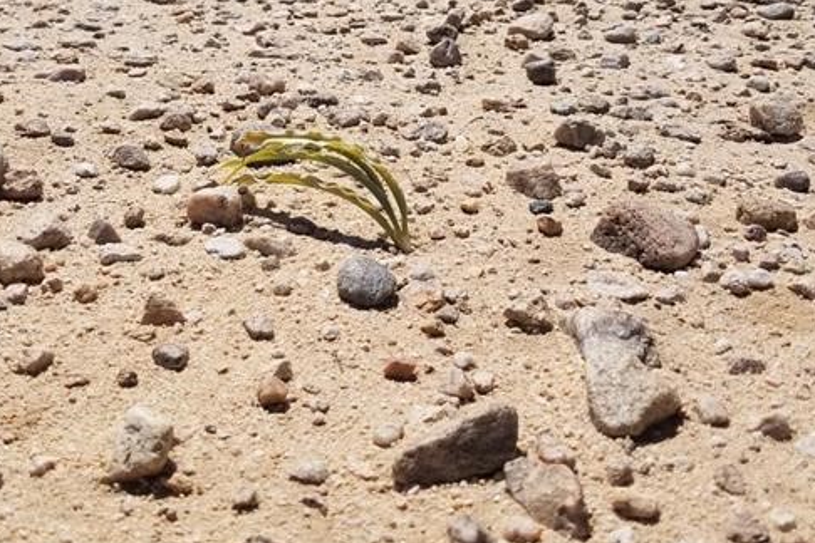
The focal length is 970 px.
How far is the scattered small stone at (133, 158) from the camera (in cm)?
128.4
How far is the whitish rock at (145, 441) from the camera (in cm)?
69.3
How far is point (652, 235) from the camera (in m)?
1.042
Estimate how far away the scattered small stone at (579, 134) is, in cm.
157.9
